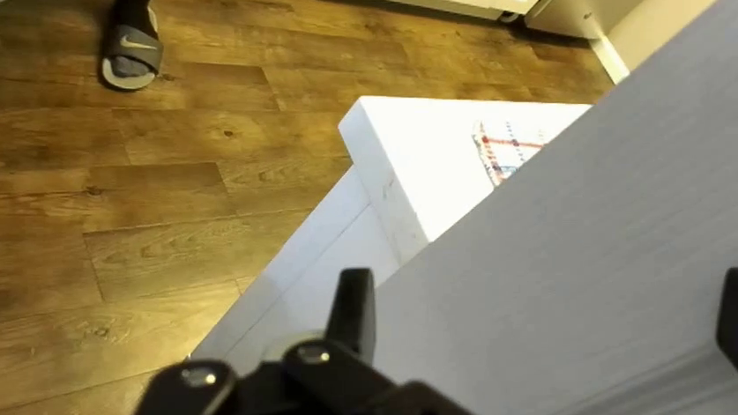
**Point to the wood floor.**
x=172, y=215

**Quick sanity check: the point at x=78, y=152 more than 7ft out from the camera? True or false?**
False.

